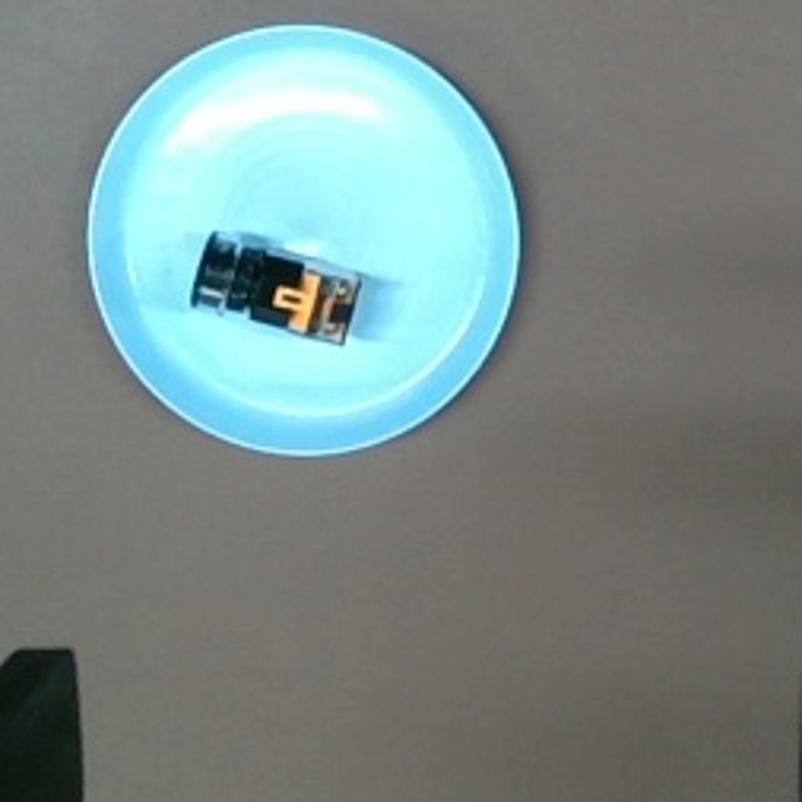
Q1. What does the blue plate measure across (cm)? Round it. Format: JSON
A1. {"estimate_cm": 19}

Q2. In this picture, how far from the camera is the blue plate (cm)? Round it. Format: JSON
A2. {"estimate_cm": 54}

